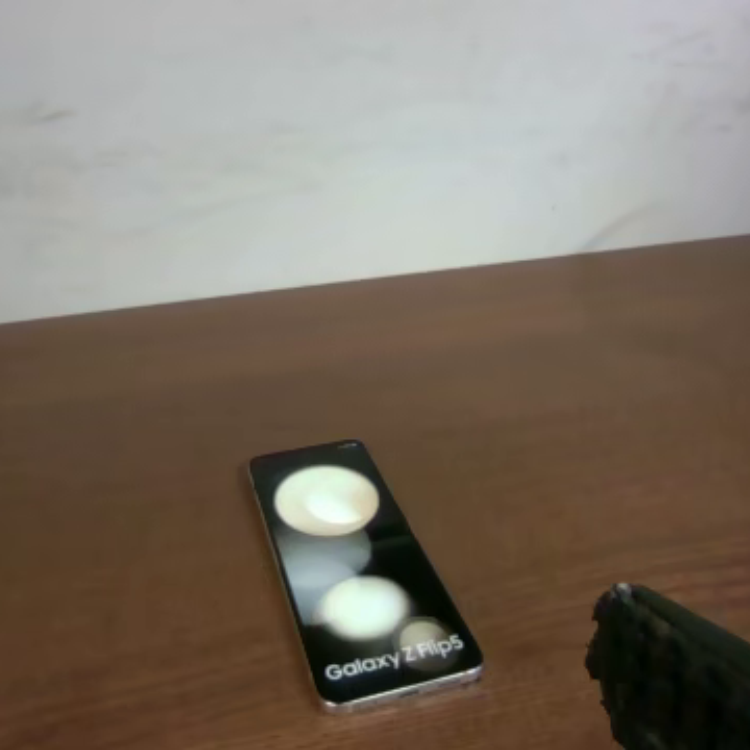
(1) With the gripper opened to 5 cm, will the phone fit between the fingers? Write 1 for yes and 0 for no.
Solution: 0
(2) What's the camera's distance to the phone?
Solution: 28.8 cm.
